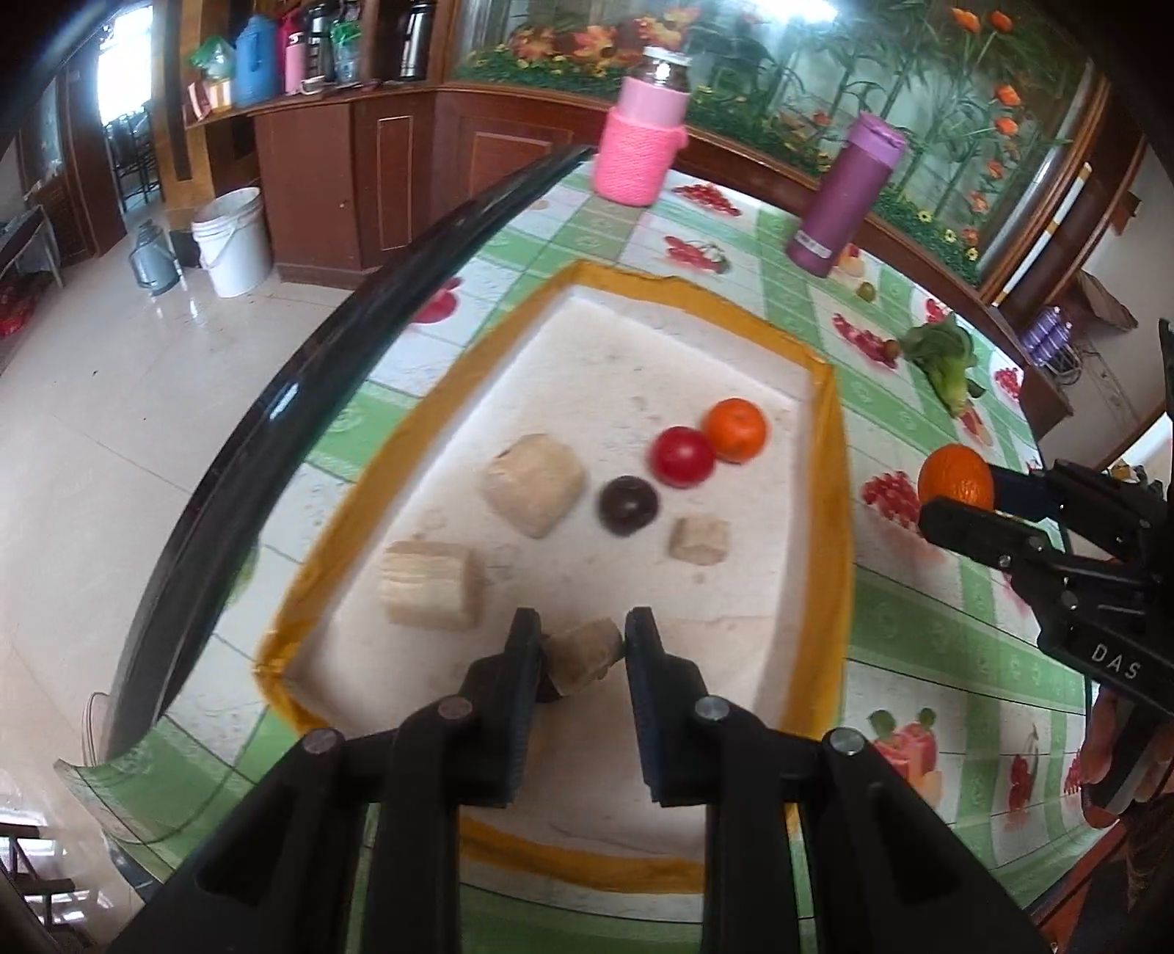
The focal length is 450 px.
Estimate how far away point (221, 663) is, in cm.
13.5
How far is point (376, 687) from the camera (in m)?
0.149
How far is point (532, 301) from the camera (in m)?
0.231
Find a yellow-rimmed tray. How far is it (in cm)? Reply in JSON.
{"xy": [609, 356], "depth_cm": 26.3}
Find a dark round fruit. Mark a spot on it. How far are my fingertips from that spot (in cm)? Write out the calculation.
Where the fingertips would meet: at (579, 622), depth ≈ 13.1 cm
Dark round fruit: at (629, 501), depth ≈ 19.4 cm
Forward = object depth − fingertip depth = 19.4 − 13.1 = 6.3 cm
Right of the fingertips ≈ 2.2 cm
Down from the fingertips ≈ -3.6 cm
Straight-line distance = √(forward² + right² + down²) = √(6.3² + 2.2² + (-3.6)²) = 7.6 cm
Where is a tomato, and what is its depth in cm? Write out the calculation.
Position in the image: (682, 459)
Opposite edges: (662, 432), (698, 483)
Size in pixels = √((698 − 662)² + (483 − 432)²) = 62 px
Real size ≈ 3.0 cm
Depth = focal length × real size ÷ size in pixels = 450 × 3.0 ÷ 62 = 21.8 cm
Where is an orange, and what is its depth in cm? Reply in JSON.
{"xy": [735, 428], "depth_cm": 22.0}
